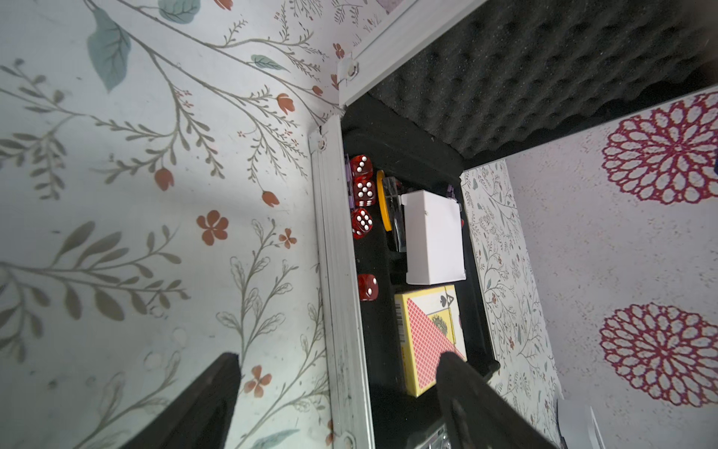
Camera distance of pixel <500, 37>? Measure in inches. Pixel <500, 37> lies at roughly 5.8 inches from the camera.
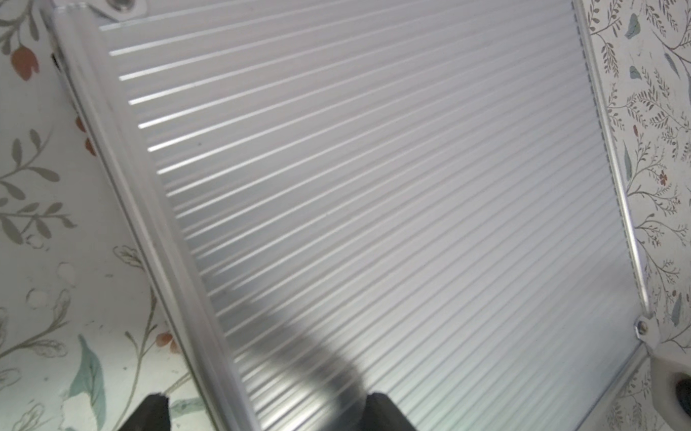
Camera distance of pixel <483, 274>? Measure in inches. Pixel <483, 274> lies at roughly 4.9 inches from the camera.
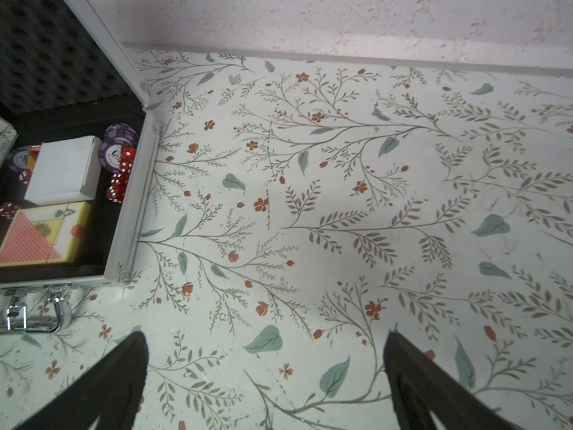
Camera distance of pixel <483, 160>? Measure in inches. Pixel <483, 160> lies at roughly 10.5 inches from the camera.
